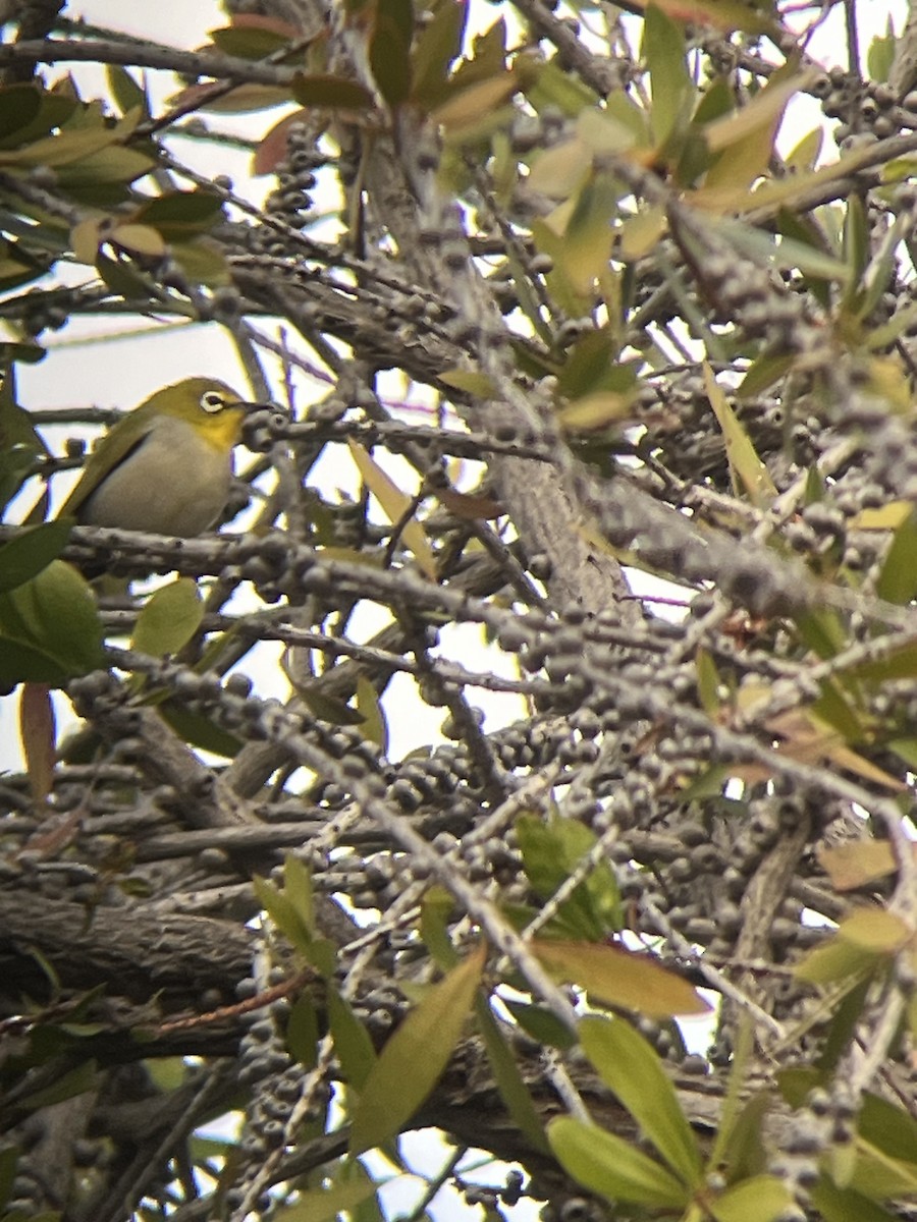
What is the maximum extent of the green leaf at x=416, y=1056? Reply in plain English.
I'd guess 8 cm.
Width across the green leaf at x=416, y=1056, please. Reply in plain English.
Looks like 2 cm.
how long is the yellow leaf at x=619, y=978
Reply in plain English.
About 6 cm.
